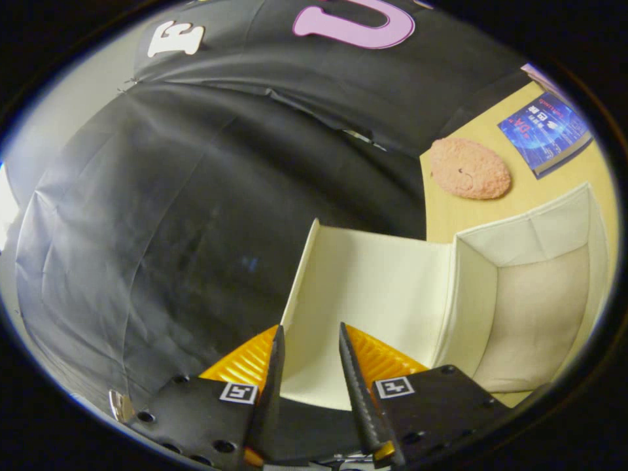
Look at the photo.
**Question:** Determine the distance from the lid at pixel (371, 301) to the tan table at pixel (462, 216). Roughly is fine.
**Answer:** ~363 millimeters

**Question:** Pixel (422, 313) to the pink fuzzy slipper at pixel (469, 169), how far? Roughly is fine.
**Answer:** ~302 millimeters

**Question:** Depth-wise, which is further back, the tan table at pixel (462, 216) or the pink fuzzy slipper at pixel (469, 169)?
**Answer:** the tan table

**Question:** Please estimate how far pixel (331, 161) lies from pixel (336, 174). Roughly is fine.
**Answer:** ~47 millimeters

